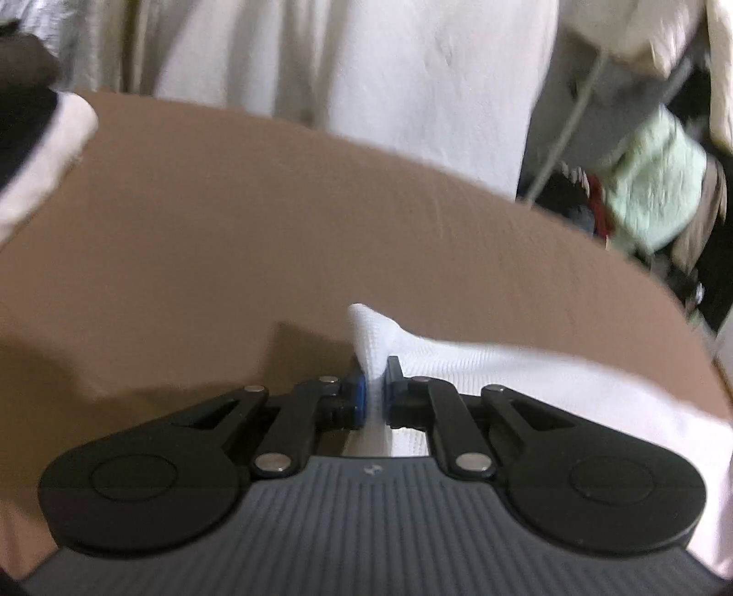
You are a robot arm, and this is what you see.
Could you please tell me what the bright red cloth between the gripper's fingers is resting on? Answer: The cloth between the gripper's fingers is white, not bright red, and it lies over a brown surface.
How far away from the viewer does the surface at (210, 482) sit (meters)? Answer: 0.053m
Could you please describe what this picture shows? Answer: A black two-fingered gripper is pinching a piece of white fabric above a brown surface, with more cloth and what look like hanging garments blurred in the background.
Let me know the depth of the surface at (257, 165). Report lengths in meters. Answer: 0.317m
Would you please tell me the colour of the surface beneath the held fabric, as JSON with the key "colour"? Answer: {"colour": "brown"}
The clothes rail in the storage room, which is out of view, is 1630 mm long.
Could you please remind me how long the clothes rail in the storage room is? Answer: The clothes rail in the storage room is 1630 mm long.
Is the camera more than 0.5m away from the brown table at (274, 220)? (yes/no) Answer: no
